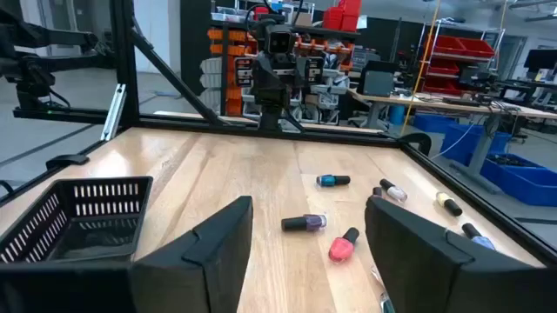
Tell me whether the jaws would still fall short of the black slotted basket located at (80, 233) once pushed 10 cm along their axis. Yes
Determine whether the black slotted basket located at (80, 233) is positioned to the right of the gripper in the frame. No
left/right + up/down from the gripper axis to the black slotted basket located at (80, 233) 23.6 cm to the left; 13.4 cm down
